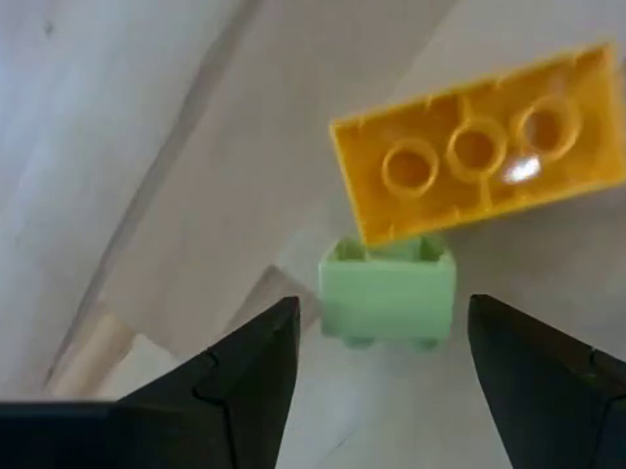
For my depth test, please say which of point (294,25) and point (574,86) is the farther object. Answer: Point (294,25)
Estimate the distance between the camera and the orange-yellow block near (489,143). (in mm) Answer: 96 millimeters
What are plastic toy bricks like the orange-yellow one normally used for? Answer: They are normally snapped together to build toy models and structures.
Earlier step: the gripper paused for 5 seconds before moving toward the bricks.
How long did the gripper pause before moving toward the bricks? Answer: 5 seconds
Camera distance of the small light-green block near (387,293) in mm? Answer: 98 millimeters
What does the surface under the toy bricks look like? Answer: A pale, greyish-white surface with visible lines
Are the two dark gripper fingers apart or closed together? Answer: The gripper fingers are apart, with a gap between them.
